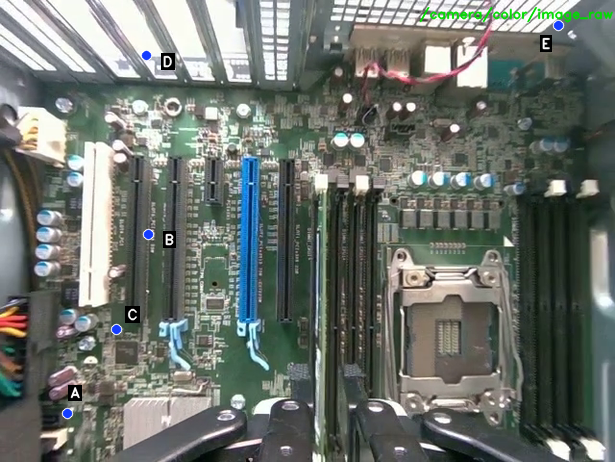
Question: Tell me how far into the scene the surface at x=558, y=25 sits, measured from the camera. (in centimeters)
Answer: about 18.8 centimetres

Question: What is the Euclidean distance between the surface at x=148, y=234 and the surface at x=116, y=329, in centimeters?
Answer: about 5.5 centimetres

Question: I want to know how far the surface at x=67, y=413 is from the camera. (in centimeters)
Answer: about 20.2 centimetres

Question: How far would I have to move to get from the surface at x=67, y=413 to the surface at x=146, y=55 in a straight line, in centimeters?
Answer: about 19.2 centimetres

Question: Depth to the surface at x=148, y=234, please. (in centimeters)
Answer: about 21.0 centimetres

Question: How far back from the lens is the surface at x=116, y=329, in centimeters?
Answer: about 20.7 centimetres

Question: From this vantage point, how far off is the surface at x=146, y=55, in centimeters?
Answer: about 18.5 centimetres

